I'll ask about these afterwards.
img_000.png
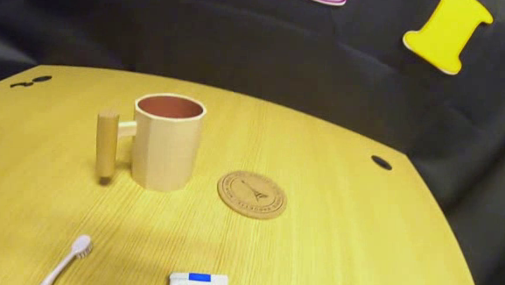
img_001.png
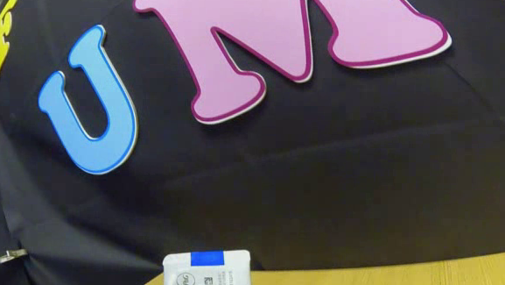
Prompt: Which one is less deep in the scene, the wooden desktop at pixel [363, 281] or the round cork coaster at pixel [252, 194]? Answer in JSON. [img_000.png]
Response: {"answer": "wooden desktop"}

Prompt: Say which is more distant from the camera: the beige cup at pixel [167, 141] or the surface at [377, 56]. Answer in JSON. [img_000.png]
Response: {"answer": "surface at [377, 56]"}

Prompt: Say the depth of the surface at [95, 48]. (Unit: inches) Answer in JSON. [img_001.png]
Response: {"answer_in": 18.9}

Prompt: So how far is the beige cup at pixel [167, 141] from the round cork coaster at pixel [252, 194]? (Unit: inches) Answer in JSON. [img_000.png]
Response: {"answer_in": 5.5}

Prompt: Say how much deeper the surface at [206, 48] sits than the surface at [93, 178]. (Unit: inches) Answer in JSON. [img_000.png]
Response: {"answer_in": 13.4}

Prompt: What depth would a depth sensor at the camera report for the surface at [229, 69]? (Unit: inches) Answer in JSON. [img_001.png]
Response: {"answer_in": 15.4}

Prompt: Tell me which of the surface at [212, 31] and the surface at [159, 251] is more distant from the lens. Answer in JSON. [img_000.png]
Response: {"answer": "surface at [212, 31]"}

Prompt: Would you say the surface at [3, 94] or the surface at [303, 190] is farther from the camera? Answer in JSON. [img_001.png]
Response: {"answer": "surface at [3, 94]"}

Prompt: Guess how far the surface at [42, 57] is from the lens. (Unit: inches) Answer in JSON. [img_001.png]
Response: {"answer_in": 22.2}

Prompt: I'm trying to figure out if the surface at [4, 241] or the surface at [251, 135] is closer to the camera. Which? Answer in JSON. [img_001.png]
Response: {"answer": "surface at [251, 135]"}

